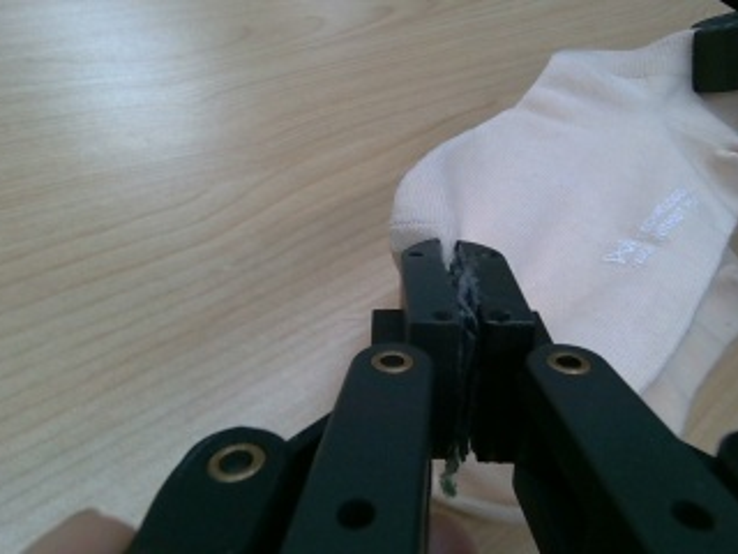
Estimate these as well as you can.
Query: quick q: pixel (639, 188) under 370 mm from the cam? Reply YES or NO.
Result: YES
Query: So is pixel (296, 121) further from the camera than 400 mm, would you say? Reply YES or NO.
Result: NO
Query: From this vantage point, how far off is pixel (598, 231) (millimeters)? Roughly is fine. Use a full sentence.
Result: The range from the camera to pixel (598, 231) is 145 mm.
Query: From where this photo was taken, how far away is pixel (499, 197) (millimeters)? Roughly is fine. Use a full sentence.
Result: Looking through the camera, pixel (499, 197) is about 141 mm away.
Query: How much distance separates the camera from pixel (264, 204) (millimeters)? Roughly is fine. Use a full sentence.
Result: Measured from the camera, pixel (264, 204) is 188 mm away.
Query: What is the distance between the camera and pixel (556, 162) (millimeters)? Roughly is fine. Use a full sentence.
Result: Pixel (556, 162) has a depth from the camera of 159 mm.
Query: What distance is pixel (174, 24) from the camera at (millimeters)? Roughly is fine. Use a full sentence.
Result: Judging by eye, pixel (174, 24) is 245 mm from the camera.
